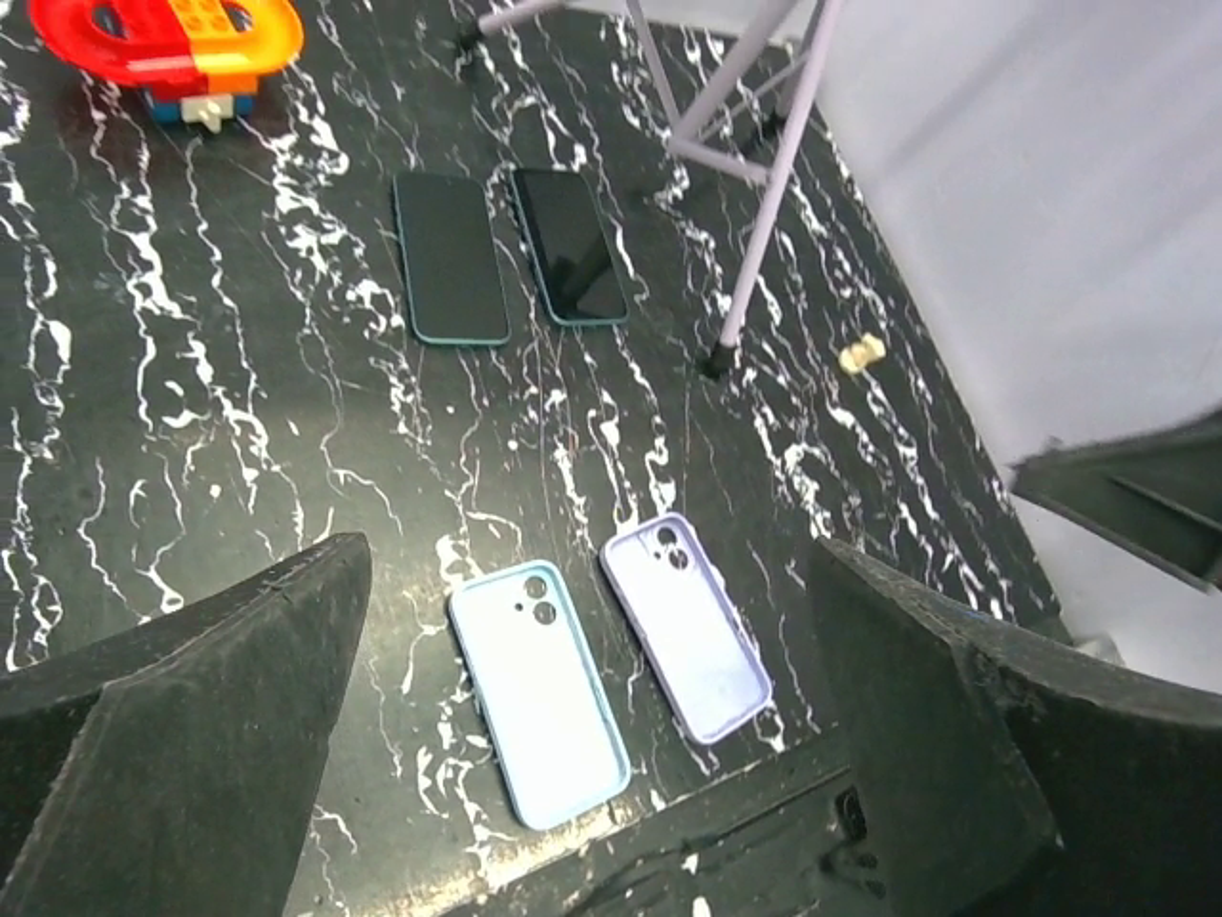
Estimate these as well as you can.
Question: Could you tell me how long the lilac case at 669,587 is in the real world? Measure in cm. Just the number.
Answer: 15.2

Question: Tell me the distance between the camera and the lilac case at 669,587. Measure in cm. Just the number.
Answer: 53.0

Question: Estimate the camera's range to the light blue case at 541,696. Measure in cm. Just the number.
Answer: 46.3

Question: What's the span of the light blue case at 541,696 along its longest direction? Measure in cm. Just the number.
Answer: 15.2

